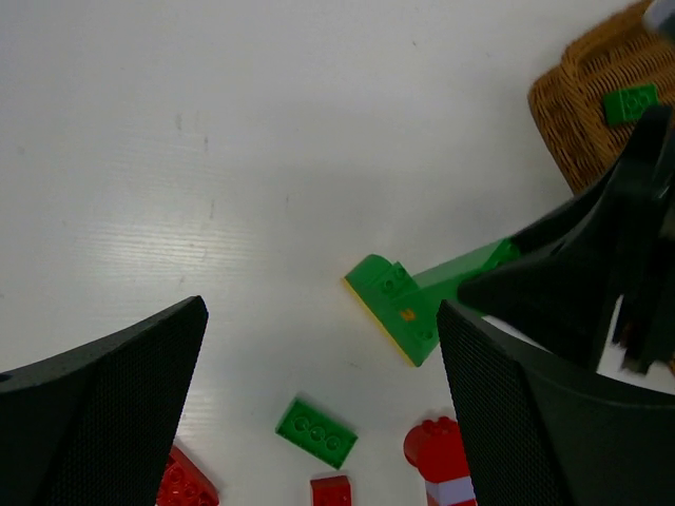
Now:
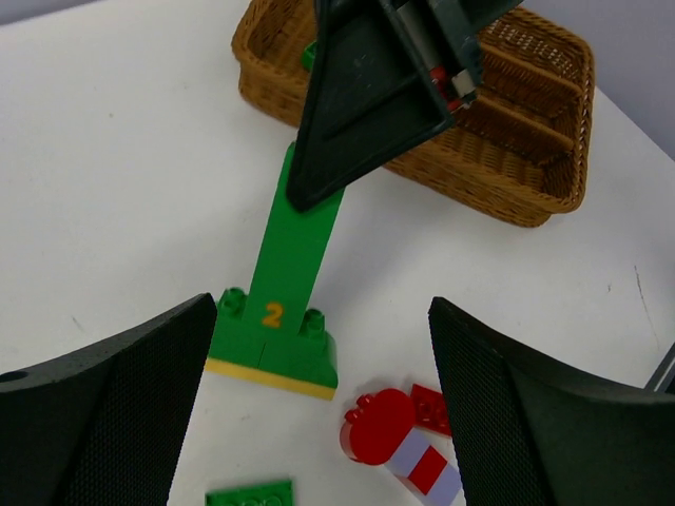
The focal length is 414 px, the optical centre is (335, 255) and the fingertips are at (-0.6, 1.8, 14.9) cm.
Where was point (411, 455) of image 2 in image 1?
[455, 495]
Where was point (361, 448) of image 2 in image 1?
[422, 458]
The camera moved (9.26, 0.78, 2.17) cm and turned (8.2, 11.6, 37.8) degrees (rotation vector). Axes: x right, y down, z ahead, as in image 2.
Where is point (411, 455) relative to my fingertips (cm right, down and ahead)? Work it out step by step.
Same point in image 1: (455, 495)
Lens distortion: small
Corrected for the turn = (455, 495) rotated by (-8.2, -11.6, -37.8) degrees = (518, 453)
Disparity in x = 518 - 411 = 107 px
Pixels from centre = 518 - 335 = 183 px
Depth = (focal length * move right - pixels from centre * move ahead) / disparity = (414 * 9.26 - 183 * 2.17) / 107 = (3833.64 - 397.11) / 107 = 3436.53 / 107 = 32.1 cm
Right of the camera ≈ 5.9 cm
Down from the camera ≈ 15.7 cm
From the fingertips = (right, down, depth) - fingertips = (5.9, 15.7, 32.1) - (-0.6, 1.8, 14.9) = (6.5, 13.9, 17.2) cm
Between the fingers? no
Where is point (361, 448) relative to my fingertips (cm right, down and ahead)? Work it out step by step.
Same point in image 1: (422, 458)
Lens distortion: small
Corrected for the turn = (422, 458) rotated by (-8.2, -11.6, -37.8) degrees = (472, 446)
Disparity in x = 472 - 361 = 111 px
Pixels from centre = 472 - 335 = 137 px
Depth = (focal length * move right - pixels from centre * move ahead) / disparity = (414 * 9.26 - 137 * 2.17) / 111 = (3833.64 - 297.29) / 111 = 3536.35 / 111 = 31.9 cm
Right of the camera = (x - centre x) * depth / focal length = (361 - 335) * 31.9 / 414 = 2.0 cm
Down from the camera = (y - centre y) * depth / focal length = (448 - 255) * 31.9 / 414 = 14.9 cm
From the fingertips = (right, down, depth) - fingertips = (2.0, 14.9, 31.9) - (-0.6, 1.8, 14.9) = (2.6, 13.1, 17.0) cm
Between the fingers? no
